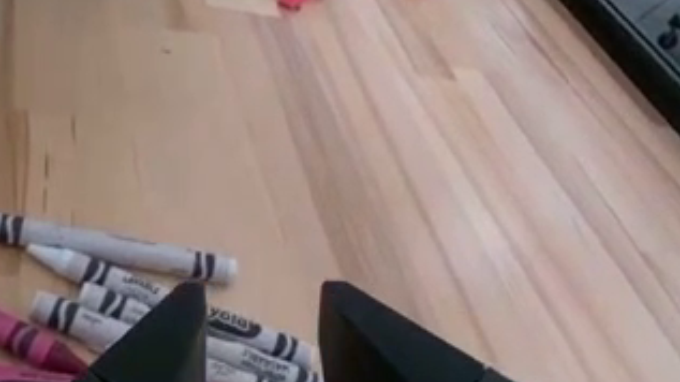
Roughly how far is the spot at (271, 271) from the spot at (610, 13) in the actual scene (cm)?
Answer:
37 centimeters.
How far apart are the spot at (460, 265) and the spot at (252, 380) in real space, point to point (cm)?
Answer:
12 centimeters.
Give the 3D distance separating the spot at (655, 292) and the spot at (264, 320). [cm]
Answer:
19 centimeters.
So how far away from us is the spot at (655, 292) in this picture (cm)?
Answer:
33 centimeters.
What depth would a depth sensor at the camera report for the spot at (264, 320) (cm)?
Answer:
22 centimeters.
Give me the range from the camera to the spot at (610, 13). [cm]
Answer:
51 centimeters.
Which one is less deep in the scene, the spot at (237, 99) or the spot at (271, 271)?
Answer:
The spot at (271, 271).
